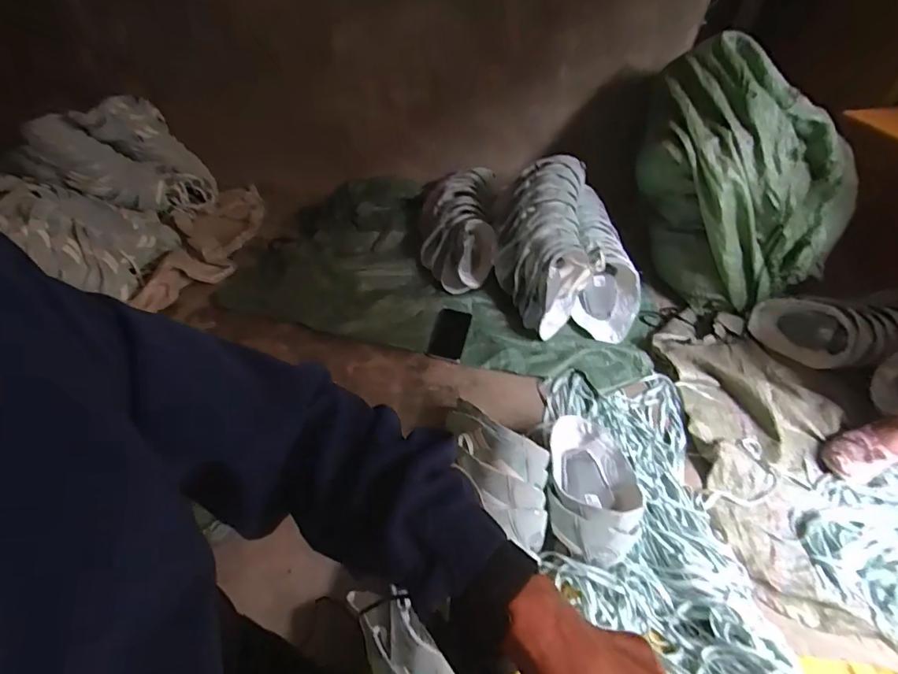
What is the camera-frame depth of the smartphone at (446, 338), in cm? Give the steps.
Opposite edges: (456, 310), (442, 358)
Actual size parallel to the image plane ≈ 12.2 cm
Size in pixels = √((456 − 442)² + (358 − 310)²) = 50 px
Focal length ≈ 480 px
Distance from the camera = focal length × actual size / size in pixels = 480 × 12.2 / 50 = 117.1 cm
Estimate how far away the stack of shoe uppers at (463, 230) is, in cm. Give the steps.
Opposite edges: (458, 170), (456, 294)
Actual size parallel to the image plane ≈ 35.7 cm
Size in pixels = √((458 − 456)² + (294 − 170)²) = 124 px
Distance from the camera = focal length × actual size / size in pixels = 480 × 35.7 / 124 = 138.2 cm
